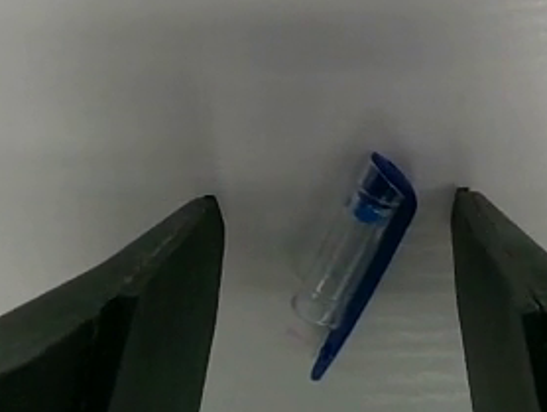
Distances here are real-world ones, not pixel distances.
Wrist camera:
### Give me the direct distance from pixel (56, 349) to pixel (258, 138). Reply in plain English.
Straight line: 74 millimetres.

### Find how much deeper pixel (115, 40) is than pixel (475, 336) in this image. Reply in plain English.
It's 25 millimetres farther away.

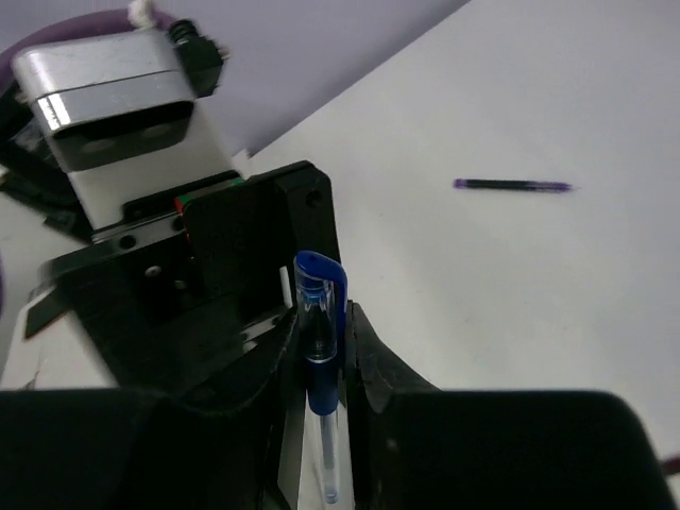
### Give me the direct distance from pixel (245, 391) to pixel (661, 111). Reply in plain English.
Straight line: 470 millimetres.

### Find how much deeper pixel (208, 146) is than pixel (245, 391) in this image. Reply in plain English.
It's 90 millimetres farther away.

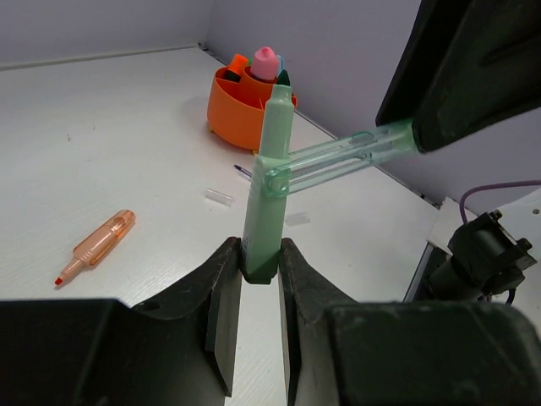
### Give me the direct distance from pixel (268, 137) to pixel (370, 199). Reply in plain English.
Straight line: 528 millimetres.

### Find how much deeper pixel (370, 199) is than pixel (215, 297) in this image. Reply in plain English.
It's 538 millimetres farther away.

